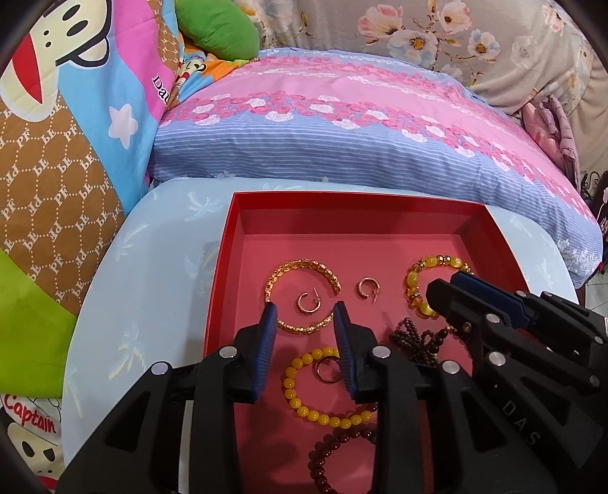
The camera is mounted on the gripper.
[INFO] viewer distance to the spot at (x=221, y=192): 9.7 in.
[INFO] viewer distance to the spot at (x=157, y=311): 6.3 in.
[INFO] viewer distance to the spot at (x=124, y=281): 6.7 in.
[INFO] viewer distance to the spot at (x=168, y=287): 6.8 in.
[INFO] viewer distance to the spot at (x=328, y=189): 10.7 in.
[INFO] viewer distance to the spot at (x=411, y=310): 6.7 in.
